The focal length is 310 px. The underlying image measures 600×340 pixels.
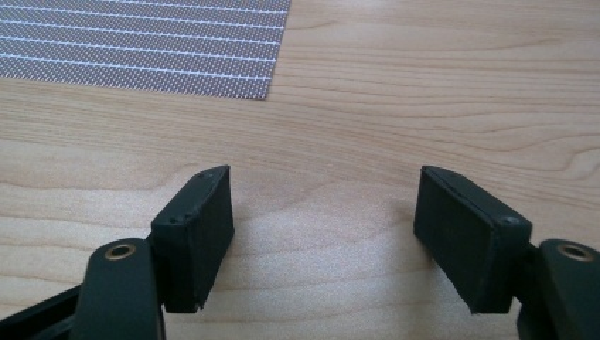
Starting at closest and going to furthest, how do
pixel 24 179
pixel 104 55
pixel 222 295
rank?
1. pixel 222 295
2. pixel 24 179
3. pixel 104 55

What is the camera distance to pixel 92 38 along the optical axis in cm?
15.8

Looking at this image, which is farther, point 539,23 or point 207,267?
point 539,23

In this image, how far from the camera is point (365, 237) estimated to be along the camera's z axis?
10.5 centimetres

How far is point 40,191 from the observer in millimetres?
114

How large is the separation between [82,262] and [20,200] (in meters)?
0.038

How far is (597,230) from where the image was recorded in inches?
4.16

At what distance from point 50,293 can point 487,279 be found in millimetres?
123

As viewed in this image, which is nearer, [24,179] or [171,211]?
[171,211]

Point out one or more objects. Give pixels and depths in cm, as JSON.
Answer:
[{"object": "placemat", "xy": [142, 48], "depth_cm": 15.3}]

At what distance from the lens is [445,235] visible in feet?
0.255

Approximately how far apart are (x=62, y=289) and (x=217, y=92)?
9.2 cm

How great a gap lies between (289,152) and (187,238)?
6.5 cm

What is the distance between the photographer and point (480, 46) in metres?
0.154

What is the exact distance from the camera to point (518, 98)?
136 millimetres

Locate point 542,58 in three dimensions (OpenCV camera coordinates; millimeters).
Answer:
(119, -54, 149)

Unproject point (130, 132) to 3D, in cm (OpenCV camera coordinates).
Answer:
(-7.0, -1.5, 12.7)

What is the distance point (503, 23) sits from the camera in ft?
0.536
